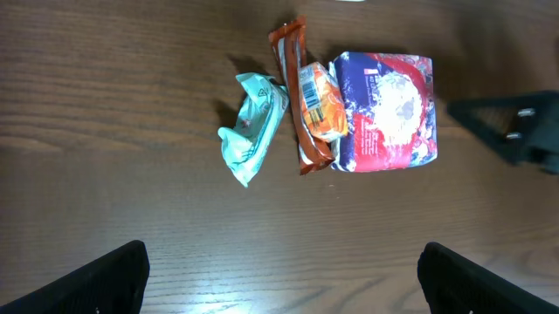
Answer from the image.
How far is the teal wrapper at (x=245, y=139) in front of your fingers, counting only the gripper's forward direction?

Around 18.7 cm forward.

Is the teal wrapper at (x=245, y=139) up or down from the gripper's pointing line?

Move the gripper down.

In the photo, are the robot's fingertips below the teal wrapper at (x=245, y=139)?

Yes.

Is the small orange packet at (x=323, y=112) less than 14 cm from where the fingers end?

No.

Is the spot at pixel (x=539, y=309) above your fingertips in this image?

No.

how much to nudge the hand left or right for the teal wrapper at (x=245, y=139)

3.5 cm to the left, more or less.

